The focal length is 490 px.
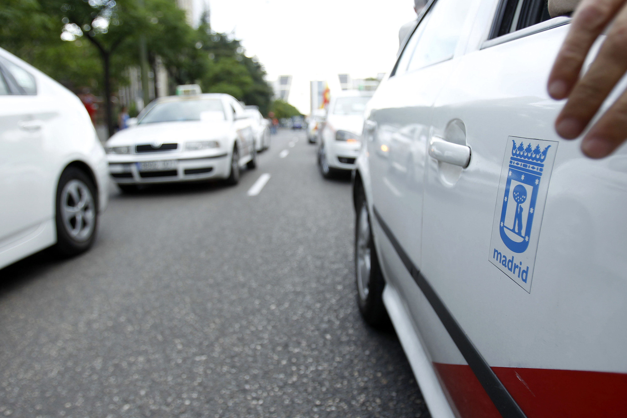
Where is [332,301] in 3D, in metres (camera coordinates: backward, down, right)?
(-3.02, 0.57, 0.12)

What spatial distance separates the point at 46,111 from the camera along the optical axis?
3.55 m

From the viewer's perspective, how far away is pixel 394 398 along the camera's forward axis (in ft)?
6.58

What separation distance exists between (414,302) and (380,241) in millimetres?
587

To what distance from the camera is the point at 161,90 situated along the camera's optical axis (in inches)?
2619

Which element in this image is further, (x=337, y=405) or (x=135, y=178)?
(x=135, y=178)

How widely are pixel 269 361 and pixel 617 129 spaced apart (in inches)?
82.0

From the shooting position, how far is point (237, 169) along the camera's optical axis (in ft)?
25.6

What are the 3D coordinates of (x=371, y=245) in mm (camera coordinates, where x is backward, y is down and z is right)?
(-2469, 186, 294)

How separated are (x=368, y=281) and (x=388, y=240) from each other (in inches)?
23.3

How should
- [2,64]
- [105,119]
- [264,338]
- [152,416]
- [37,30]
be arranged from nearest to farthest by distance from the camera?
[152,416], [264,338], [2,64], [37,30], [105,119]

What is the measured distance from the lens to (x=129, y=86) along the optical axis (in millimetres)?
31188

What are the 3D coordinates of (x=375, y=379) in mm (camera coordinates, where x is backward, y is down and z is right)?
(-2147, 749, 272)

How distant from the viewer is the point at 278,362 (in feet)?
7.60

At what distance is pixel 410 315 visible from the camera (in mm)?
1774

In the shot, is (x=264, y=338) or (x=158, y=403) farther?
(x=264, y=338)

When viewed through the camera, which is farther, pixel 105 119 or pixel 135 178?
pixel 105 119

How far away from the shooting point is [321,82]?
7702 cm

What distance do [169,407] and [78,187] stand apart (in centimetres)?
252

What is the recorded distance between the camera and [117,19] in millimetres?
18033

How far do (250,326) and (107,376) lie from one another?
0.76 metres

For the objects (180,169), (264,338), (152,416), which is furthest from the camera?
(180,169)

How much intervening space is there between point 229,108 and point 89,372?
6387 mm
